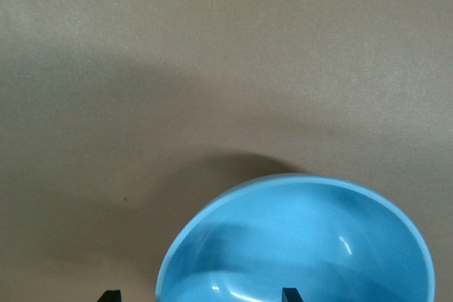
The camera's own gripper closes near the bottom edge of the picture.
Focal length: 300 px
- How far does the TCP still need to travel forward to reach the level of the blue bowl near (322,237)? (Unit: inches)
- 1 inch.
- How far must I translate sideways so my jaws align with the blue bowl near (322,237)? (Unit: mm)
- Right 73 millimetres.
